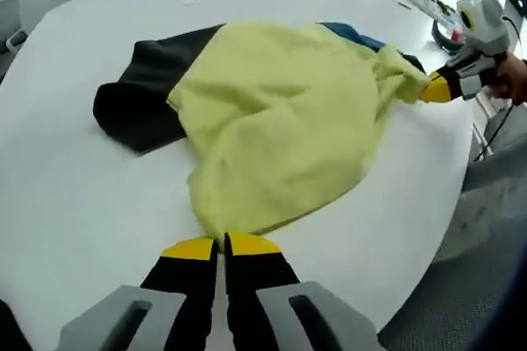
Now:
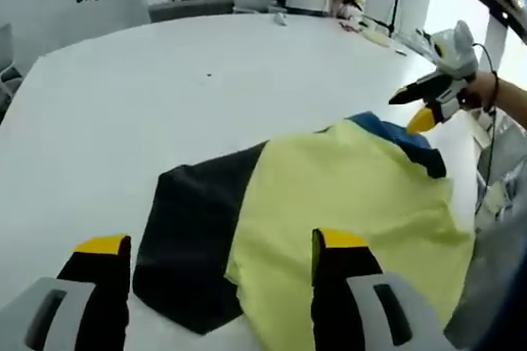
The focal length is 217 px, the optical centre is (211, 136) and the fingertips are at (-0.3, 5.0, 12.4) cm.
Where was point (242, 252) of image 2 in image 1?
[187, 87]
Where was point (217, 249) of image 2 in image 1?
[167, 85]
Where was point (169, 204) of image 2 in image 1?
[139, 63]
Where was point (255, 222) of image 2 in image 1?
[204, 69]
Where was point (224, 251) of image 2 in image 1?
[172, 85]
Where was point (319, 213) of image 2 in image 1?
[267, 74]
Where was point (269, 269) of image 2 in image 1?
[210, 101]
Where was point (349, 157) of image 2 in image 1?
[309, 45]
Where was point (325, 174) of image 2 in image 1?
[283, 52]
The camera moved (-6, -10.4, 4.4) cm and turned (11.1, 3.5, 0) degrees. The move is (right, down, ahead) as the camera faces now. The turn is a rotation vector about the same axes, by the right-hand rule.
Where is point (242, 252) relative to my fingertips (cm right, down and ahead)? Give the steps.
Same point in image 1: (187, 87)
Lens distortion: too large to triangulate
Depth ≈ 16.2 cm
Right of the camera ≈ 2.5 cm
Down from the camera ≈ 9.6 cm
Offset = (right, down, depth) - fingertips = (2.5, 9.6, 16.2) - (-0.3, 5.0, 12.4) = (2.8, 4.6, 3.8) cm
Between the fingers? no
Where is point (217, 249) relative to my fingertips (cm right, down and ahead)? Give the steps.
Same point in image 1: (167, 85)
Lens distortion: too large to triangulate
Depth ≈ 16.5 cm
Right of the camera ≈ 0.5 cm
Down from the camera ≈ 9.4 cm
Offset = (right, down, depth) - fingertips = (0.5, 9.4, 16.5) - (-0.3, 5.0, 12.4) = (0.8, 4.4, 4.1) cm
Between the fingers? no
